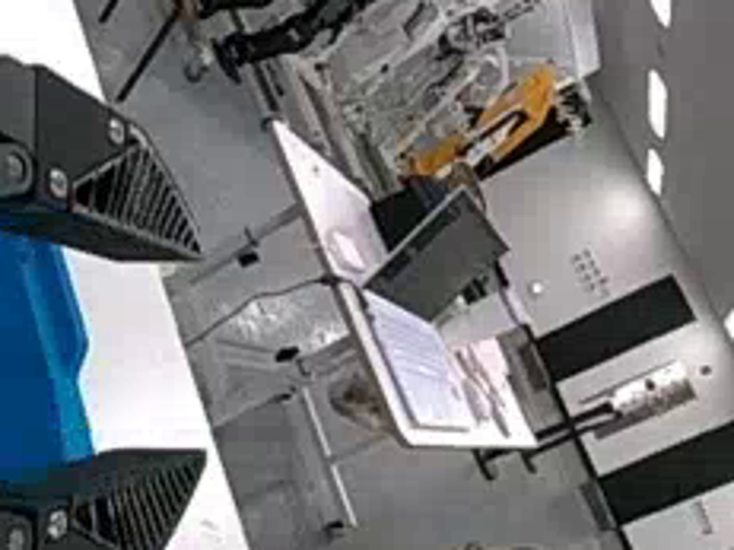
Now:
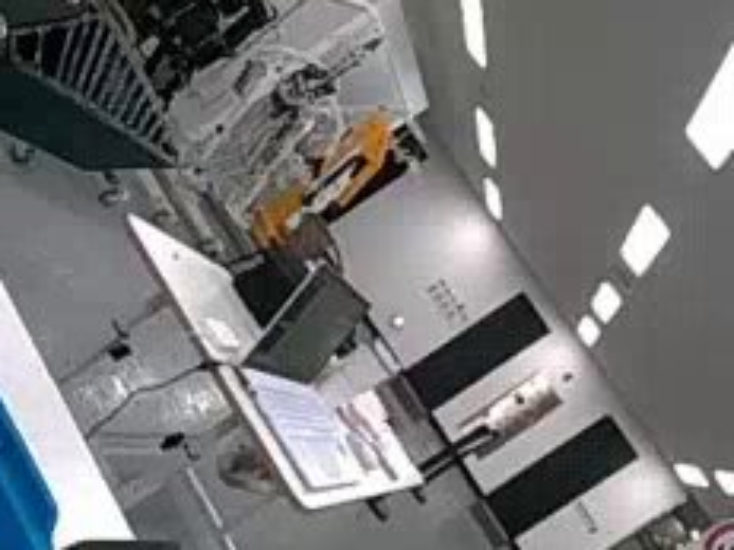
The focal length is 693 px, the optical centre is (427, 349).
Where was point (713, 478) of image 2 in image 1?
out of view
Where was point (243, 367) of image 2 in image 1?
[364, 289]
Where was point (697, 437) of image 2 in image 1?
out of view
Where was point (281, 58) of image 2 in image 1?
[453, 2]
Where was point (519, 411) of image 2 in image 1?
[648, 397]
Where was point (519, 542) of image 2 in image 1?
[626, 530]
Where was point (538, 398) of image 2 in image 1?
[670, 388]
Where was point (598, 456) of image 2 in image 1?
[726, 457]
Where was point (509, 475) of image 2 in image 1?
[627, 461]
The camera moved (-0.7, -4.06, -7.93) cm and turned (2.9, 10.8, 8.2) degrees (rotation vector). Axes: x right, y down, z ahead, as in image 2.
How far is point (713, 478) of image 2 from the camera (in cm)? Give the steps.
In image 1: out of view, so can't triangulate
Depth ≈ 765.1 cm
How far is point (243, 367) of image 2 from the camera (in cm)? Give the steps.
In image 1: (364, 289)
Lens distortion: small
With the camera's turn undone = (364, 289) rotated by (-2.9, -10.8, -8.2) degrees = (223, 342)
Shift in y = 342 − 367 = -25 px
Pixels from centre = 342 − 349 = -7 px
Depth = (focal length × move down − pixels from centre × move ahead) / shift = (693 × (-4.06) − (-7) × (-7.93)) / (-25) = (-2813.58 − 55.51) / (-25) = -2869.09 / (-25) = 114.8 cm
